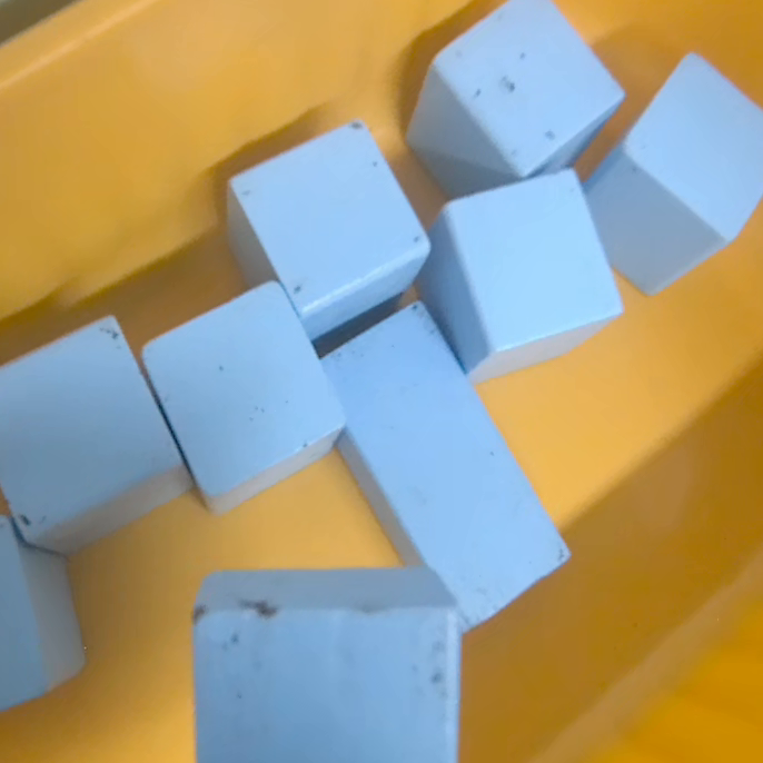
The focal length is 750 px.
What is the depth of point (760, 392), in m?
0.184
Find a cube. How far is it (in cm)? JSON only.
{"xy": [681, 182], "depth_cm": 15.5}
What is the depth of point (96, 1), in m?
0.108
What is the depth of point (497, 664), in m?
0.167
